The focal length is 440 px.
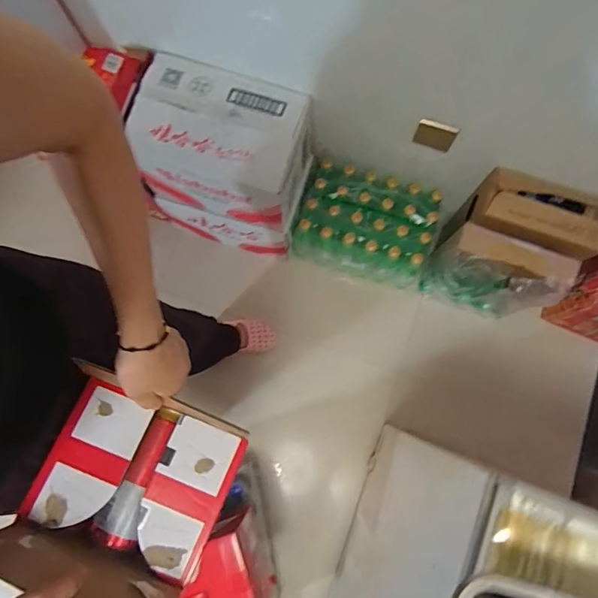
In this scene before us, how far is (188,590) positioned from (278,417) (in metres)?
0.55

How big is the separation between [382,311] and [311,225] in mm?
401

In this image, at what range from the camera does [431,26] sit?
2.566 feet

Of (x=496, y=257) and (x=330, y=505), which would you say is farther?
(x=330, y=505)

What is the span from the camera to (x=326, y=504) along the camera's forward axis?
1.28 metres

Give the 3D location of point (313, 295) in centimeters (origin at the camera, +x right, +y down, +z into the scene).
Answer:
(4.7, -1.1, 141.0)

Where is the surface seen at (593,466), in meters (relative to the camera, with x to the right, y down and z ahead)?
(0.869, 0.496, 1.300)

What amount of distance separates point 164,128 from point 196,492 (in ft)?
2.49

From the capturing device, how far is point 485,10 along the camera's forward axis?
743mm

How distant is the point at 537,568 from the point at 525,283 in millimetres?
660

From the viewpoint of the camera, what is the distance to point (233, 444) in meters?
0.53

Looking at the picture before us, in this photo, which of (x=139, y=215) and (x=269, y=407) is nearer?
(x=139, y=215)

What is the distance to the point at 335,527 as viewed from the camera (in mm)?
1238

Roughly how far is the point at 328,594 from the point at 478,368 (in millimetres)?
754

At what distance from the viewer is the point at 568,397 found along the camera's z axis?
1.32 meters

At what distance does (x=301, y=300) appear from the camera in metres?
1.41

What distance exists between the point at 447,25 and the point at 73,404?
84.2cm

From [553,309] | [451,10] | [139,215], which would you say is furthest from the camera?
[553,309]

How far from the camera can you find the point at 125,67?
1.04 m

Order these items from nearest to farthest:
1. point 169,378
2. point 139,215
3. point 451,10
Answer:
point 139,215 → point 169,378 → point 451,10

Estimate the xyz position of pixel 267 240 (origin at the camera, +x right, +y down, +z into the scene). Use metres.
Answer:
(-0.087, -0.164, 1.222)

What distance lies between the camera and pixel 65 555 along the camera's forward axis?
0.45 meters

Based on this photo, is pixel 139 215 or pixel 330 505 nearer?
pixel 139 215
